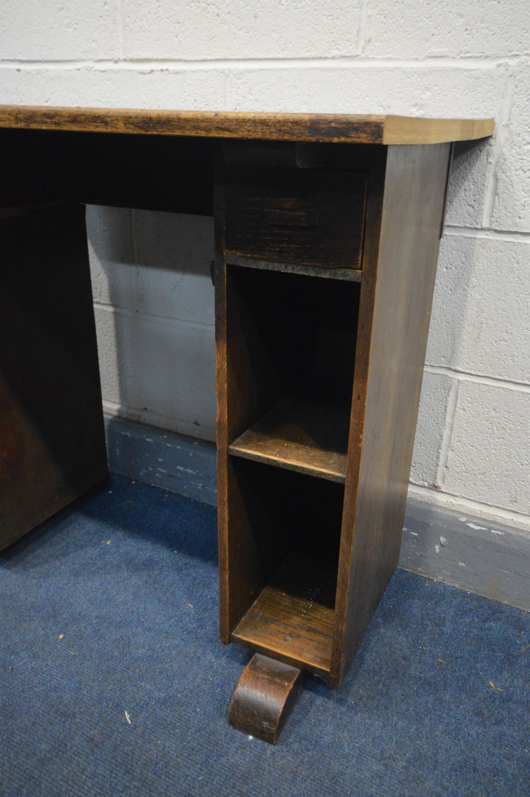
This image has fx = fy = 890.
The distance between the lens and the wooden shelf near (295, 268) is 1.0 m.
The estimated depth of the wooden drawer from the camera is 1.0 m.
distance from the lower shelf near (294, 616) to the wooden shelf near (295, 268) is roughly 0.6 m
